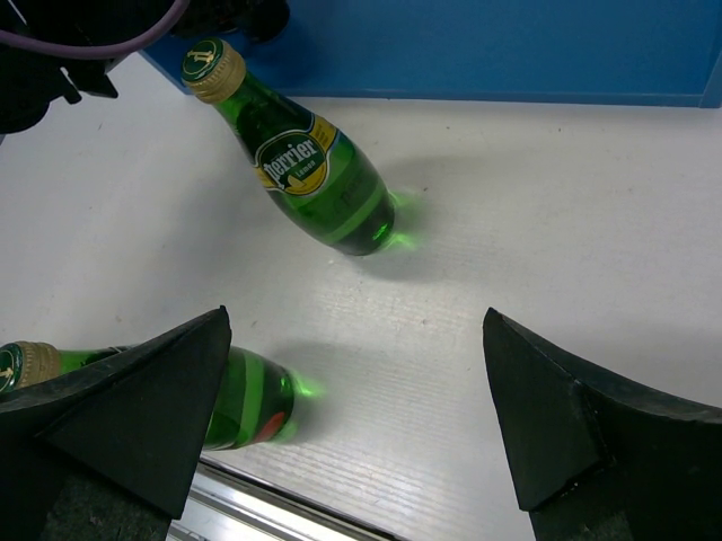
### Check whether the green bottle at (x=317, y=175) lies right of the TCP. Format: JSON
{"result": false}

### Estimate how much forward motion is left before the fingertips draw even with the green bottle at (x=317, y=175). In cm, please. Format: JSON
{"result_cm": 12.3}

